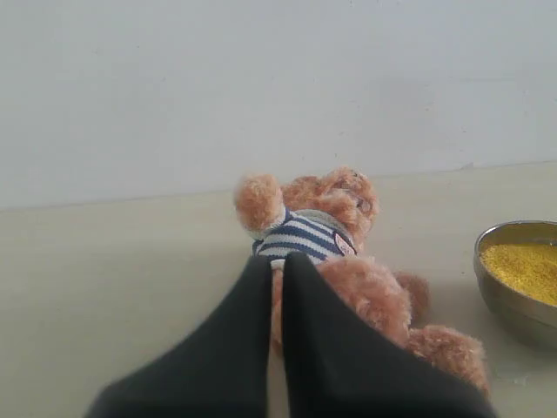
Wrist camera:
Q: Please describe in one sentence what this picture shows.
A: A fluffy pinkish-brown teddy bear in a striped top lies on a pale surface beside a shiny bowl of small yellow grains, with a plain light wall behind and dark, blurred gripper fingers in the foreground.
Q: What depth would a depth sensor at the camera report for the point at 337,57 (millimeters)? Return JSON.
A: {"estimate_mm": 657}
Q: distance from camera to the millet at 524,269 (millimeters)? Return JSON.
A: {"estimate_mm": 419}
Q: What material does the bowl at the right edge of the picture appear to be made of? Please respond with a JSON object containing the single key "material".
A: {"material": "metal"}
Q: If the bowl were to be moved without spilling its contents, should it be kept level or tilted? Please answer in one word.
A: Level
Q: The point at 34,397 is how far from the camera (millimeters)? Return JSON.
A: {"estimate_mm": 360}
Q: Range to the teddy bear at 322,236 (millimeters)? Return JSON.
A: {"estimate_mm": 375}
